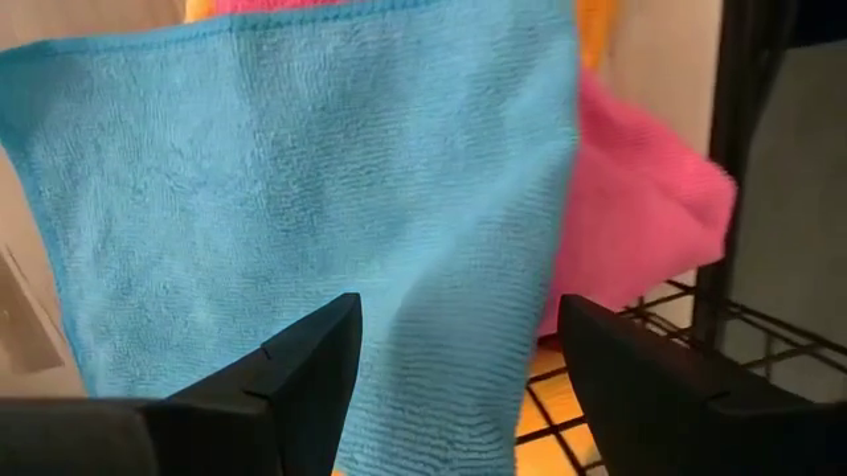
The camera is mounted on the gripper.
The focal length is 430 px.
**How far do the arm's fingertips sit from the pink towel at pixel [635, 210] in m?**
The pink towel at pixel [635, 210] lies roughly 0.085 meters from the fingertips.

